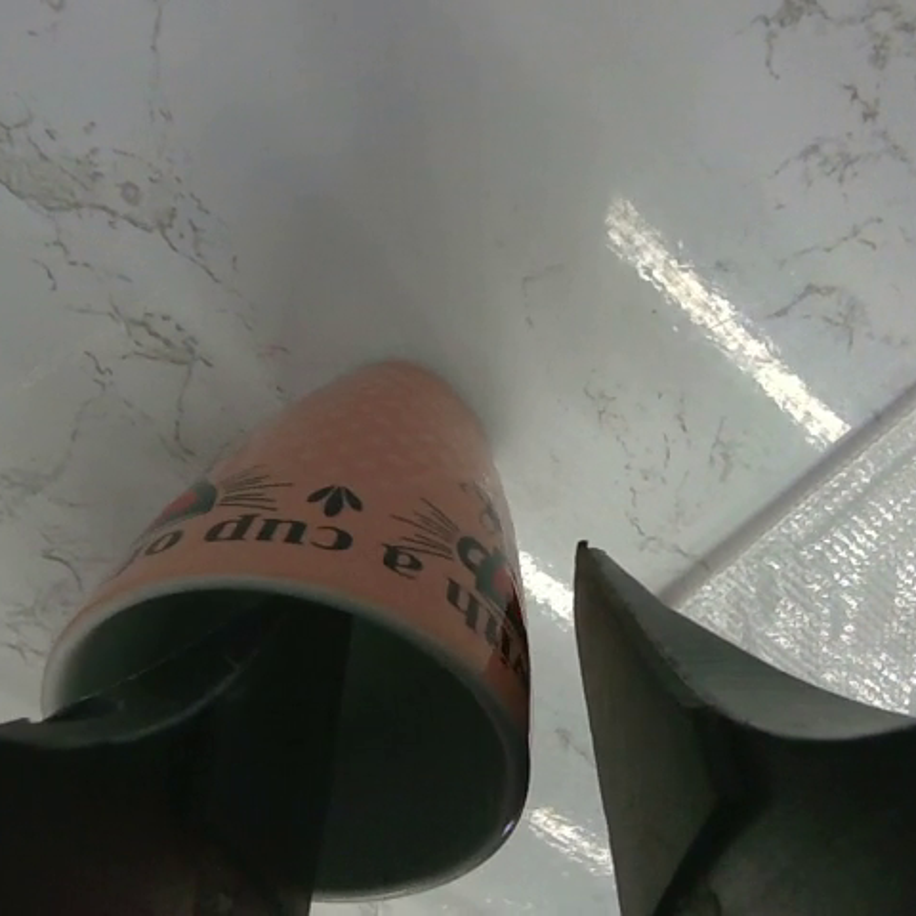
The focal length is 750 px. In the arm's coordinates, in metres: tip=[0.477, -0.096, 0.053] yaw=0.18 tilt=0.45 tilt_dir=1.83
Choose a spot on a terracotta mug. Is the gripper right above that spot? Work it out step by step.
Terracotta mug: pixel (363, 510)
Spot straight below the gripper: (469, 482)
Gap right in the image ~ -0.014 m
Gap up in the image ~ 0.025 m (as if seen from straight overhead; perspective puts the point's pixel below the landing spot)
Image right, in the arm's axes = (cos(yaw), sin(yaw)) = (cos(0.18), sin(0.18)) = (0.984, 0.179)
Image up, in the arm's axes = (-sin(yaw), cos(yaw)) = (-0.179, 0.984)
Move = gap right * image right + gap up * image up = -0.014 * (0.984, 0.179) + 0.025 * (-0.179, 0.984) = (-0.018, 0.022) m
Goal = tip + move = (0.477, -0.096) + (-0.018, 0.022) = (0.459, -0.074) m
Distance to move = sqrt((-0.018)**2 + 0.022**2) = 0.028 m
Lined up (within 0.02 m)? 0.028 >= 0.02, so no
